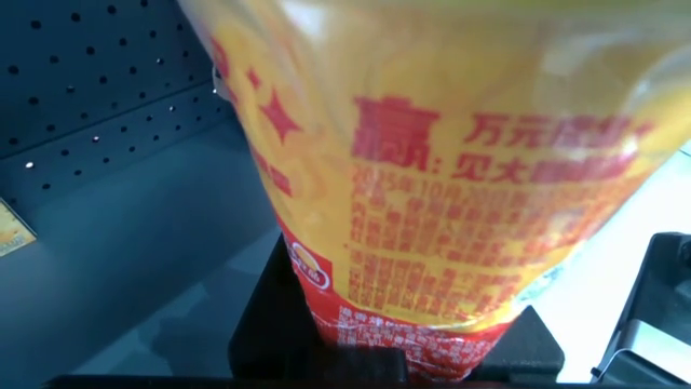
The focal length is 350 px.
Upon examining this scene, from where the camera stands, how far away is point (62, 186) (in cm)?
32.2

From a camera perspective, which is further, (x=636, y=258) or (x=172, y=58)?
(x=636, y=258)

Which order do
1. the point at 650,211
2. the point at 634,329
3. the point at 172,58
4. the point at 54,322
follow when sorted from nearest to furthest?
the point at 54,322 → the point at 172,58 → the point at 634,329 → the point at 650,211

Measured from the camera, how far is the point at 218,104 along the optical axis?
400 millimetres

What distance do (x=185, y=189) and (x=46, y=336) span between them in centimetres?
15.5

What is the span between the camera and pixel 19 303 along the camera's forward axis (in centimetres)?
26.1

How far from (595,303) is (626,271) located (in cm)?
9.0

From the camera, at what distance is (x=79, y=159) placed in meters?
0.321

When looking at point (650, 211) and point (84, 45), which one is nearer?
point (84, 45)

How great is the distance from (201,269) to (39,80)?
0.609ft

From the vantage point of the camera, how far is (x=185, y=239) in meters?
0.316

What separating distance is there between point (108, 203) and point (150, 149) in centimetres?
7.1

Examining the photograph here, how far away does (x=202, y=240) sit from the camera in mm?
318

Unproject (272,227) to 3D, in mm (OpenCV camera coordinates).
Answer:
(-68, 28, 337)

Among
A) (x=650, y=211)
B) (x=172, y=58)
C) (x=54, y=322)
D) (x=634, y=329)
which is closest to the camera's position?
(x=54, y=322)

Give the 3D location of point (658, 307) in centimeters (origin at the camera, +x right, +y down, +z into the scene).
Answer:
(39.3, 13.8, 44.7)

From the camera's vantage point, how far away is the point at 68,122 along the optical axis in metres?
0.297

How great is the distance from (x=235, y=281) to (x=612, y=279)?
494 millimetres

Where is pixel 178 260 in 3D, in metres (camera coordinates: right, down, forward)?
(-0.141, 0.053, 0.302)

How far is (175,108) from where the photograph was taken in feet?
1.193

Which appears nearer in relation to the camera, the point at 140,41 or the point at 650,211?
the point at 140,41

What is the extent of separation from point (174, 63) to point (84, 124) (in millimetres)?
95

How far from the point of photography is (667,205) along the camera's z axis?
1.997ft
